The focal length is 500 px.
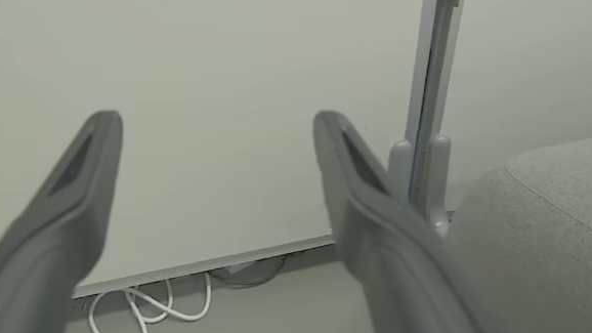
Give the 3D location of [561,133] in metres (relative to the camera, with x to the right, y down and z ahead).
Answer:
(0.512, -0.068, 1.027)

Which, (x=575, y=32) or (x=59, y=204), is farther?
(x=575, y=32)

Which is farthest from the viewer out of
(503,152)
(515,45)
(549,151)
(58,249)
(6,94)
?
(503,152)

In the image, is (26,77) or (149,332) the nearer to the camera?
(26,77)

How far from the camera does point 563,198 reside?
1.806 feet

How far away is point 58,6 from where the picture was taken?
0.556m

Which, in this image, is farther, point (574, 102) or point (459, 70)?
point (574, 102)

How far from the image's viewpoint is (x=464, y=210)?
2.143ft

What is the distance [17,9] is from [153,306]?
0.515 metres

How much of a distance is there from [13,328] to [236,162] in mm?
701

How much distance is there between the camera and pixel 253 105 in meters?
0.728

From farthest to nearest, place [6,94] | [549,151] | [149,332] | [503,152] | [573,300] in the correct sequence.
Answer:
[503,152], [149,332], [549,151], [6,94], [573,300]

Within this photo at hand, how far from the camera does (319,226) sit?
887 millimetres

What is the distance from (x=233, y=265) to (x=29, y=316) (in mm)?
799

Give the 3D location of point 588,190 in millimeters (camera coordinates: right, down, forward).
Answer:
(295, 21, 549)

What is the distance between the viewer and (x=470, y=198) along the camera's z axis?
64.7 cm

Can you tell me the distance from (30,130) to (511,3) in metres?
0.769

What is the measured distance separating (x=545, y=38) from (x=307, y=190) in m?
0.497

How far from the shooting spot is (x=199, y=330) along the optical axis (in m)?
0.803

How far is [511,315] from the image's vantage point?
1.882ft

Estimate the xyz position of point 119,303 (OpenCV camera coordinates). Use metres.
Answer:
(-0.291, 0.226, 0.829)

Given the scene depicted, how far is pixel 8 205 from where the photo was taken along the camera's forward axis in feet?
2.113

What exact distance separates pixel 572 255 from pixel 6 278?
0.542 m
